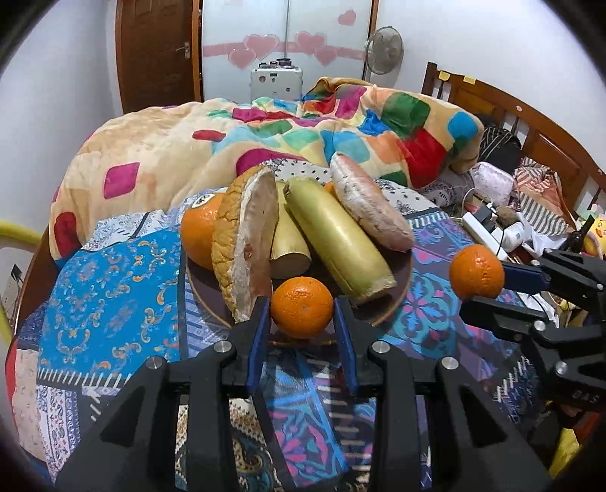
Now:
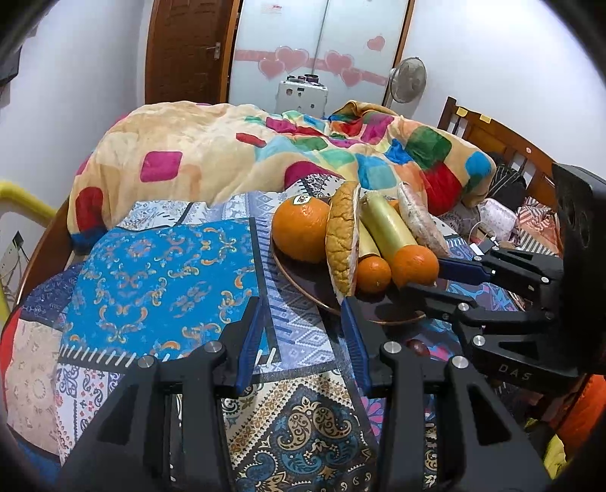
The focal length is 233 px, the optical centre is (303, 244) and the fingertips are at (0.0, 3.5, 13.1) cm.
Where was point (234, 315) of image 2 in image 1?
[154, 333]
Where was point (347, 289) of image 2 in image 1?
[234, 308]
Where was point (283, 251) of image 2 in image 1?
[193, 260]
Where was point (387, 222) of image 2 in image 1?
[314, 206]
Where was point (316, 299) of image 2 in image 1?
[216, 314]
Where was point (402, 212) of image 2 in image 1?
[336, 190]
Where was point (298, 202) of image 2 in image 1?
[194, 204]
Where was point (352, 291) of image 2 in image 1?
[248, 310]
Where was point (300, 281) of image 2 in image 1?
[210, 293]
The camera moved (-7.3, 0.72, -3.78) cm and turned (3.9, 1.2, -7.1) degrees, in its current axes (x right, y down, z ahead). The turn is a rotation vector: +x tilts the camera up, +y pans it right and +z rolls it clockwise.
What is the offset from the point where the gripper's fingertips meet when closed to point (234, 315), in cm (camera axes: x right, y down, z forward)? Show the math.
Same point in image 1: (154, 333)
Lens distortion: too large to triangulate
Estimated depth ≈ 17.5 cm
Right of the camera ≈ -5.5 cm
Down from the camera ≈ 5.7 cm
From the fingertips = (right, down, depth) − fingertips = (-5.5, 5.7, 17.5) − (0.0, 3.5, 13.1) = (-5.5, 2.2, 4.4) cm
Between the fingers? no
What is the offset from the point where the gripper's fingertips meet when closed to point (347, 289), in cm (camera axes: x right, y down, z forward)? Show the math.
Same point in image 1: (234, 308)
Lens distortion: small
Without the rotation = (234, 308) rotated by (-3.9, -1.2, 7.1) degrees = (219, 316)
Parallax in x = 219 − 347 = -128 px
Pixels from centre = 219 − 303 = -84 px
Depth = (focal length × move right − pixels from centre × move ahead) ÷ parallax = (233 × (-7.3) − (-84) × (-3.78)) ÷ (-128) = (-1700.9 − 317.52) ÷ (-128) = -2018.42 ÷ (-128) = 15.8 cm
Right of the camera = (x − centre x) × depth ÷ focal length = (347 − 303) × 15.8 ÷ 233 = 3.0 cm
Down from the camera = (y − centre y) × depth ÷ focal length = (289 − 244) × 15.8 ÷ 233 = 3.1 cm
From the fingertips = (right, down, depth) − fingertips = (3.0, 3.1, 15.8) − (0.0, 3.5, 13.1) = (3.0, -0.4, 2.7) cm
Between the fingers? no
